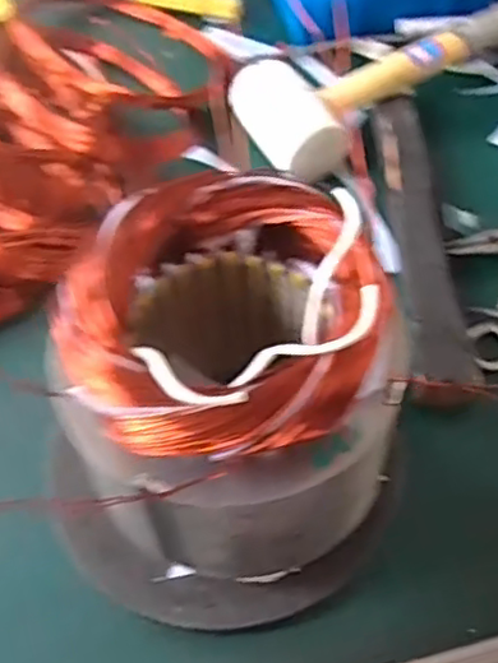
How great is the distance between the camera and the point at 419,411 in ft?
1.459

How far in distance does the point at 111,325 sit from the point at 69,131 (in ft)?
1.109

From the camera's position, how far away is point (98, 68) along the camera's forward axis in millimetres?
654

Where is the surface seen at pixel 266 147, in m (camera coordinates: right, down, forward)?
(0.013, -0.136, 0.581)

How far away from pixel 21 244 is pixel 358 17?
1.131 feet

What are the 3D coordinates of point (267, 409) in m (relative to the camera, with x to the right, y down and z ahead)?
(0.007, 0.029, 0.286)

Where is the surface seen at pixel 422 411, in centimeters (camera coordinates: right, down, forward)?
(10.0, 4.6, 44.4)

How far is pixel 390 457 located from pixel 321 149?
24.0 cm

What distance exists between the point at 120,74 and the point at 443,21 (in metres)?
0.274

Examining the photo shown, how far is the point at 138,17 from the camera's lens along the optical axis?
2.295 feet

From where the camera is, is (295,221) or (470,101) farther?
(470,101)

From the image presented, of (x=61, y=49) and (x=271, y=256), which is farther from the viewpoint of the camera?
(x=61, y=49)

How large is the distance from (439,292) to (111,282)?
242 mm

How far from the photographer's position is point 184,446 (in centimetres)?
28.9

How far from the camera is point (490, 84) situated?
2.058 feet

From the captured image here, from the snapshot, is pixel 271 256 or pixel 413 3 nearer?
pixel 271 256

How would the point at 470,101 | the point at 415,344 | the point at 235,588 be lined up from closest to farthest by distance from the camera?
the point at 235,588 < the point at 415,344 < the point at 470,101

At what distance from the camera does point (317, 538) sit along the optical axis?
36.7 cm

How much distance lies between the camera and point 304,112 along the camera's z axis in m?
0.576

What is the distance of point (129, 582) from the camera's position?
0.404 metres

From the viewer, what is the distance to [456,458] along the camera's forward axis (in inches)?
17.26

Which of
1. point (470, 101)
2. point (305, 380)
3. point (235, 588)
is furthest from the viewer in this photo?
point (470, 101)

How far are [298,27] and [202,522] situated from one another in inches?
18.79
